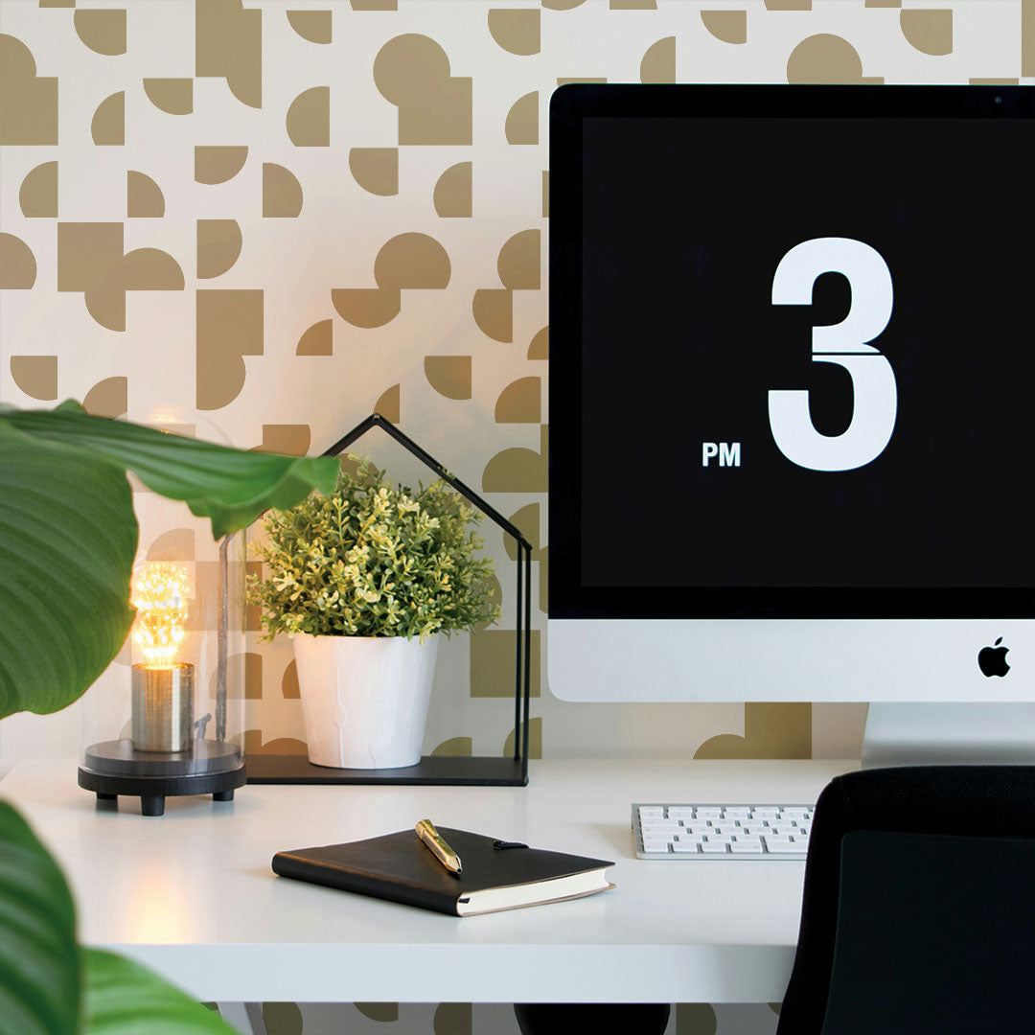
<question>between the black leather notebook and the table lamp which is further from camera
a) the black leather notebook b) the table lamp</question>
<answer>b</answer>
<question>Would you mind estimating how wide the white ceramic pot is?
a) 0.2 feet b) 0.3 feet</question>
<answer>b</answer>
<question>How much does the black leather notebook measure along its longest side?
a) 1.3 feet b) 0.4 feet c) 0.7 feet</question>
<answer>c</answer>
